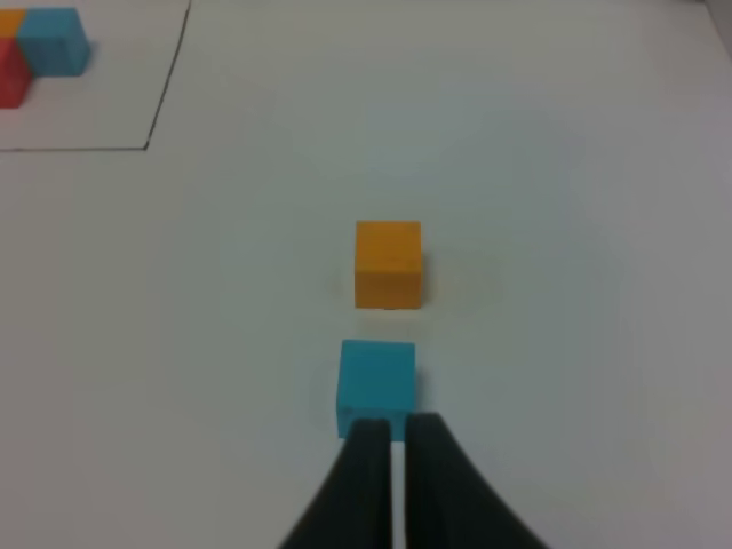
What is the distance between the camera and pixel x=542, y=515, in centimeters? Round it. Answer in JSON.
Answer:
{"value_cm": 36}
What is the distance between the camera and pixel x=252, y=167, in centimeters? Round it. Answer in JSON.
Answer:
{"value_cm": 52}
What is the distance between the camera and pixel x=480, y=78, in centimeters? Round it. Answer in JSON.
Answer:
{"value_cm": 59}
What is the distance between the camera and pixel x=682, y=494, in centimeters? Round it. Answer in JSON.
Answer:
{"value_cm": 37}
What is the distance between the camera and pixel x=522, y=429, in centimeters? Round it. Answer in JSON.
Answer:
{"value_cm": 39}
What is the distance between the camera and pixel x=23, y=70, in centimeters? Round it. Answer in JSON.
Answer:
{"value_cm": 57}
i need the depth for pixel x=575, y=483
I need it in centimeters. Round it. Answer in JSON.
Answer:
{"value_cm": 37}
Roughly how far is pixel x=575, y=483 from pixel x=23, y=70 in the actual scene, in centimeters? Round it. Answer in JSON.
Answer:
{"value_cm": 51}
